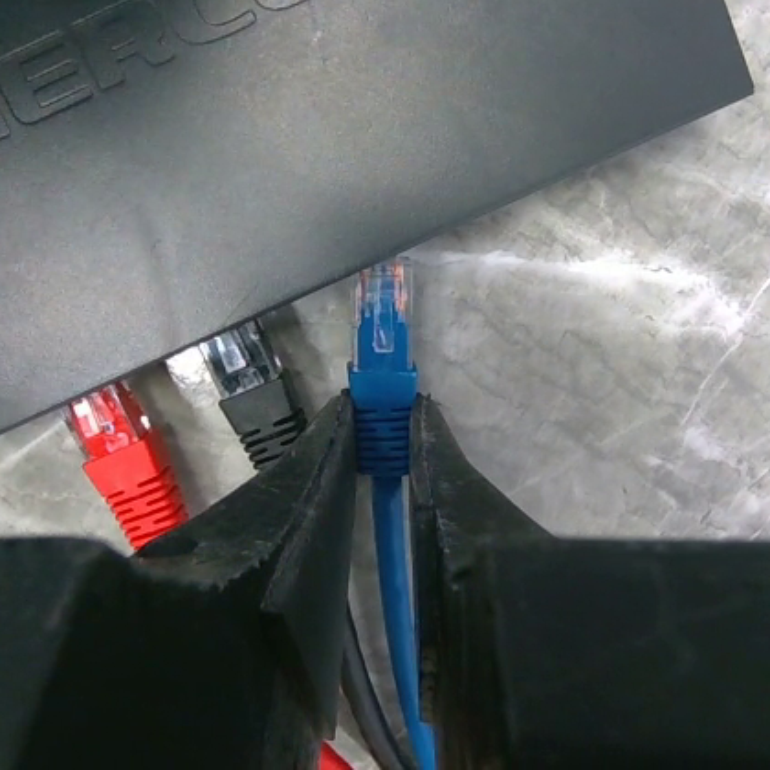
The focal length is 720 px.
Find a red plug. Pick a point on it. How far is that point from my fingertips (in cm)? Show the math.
Where the fingertips would meet: at (382, 415), depth ~ 14.9 cm
Red plug: at (127, 466), depth ~ 13.9 cm
Ahead = object depth - fingertip depth = 13.9 - 14.9 = -1.0 cm
Right of the fingertips ~ -4.9 cm
Down from the fingertips ~ 0.9 cm
Straight-line distance = sqrt(ahead**2 + right**2 + down**2) = sqrt((-1.0)**2 + (-4.9)**2 + 0.9**2) = 5.1 cm
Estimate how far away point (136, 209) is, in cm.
12.1
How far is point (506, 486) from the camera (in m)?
0.158
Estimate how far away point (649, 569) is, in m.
0.034
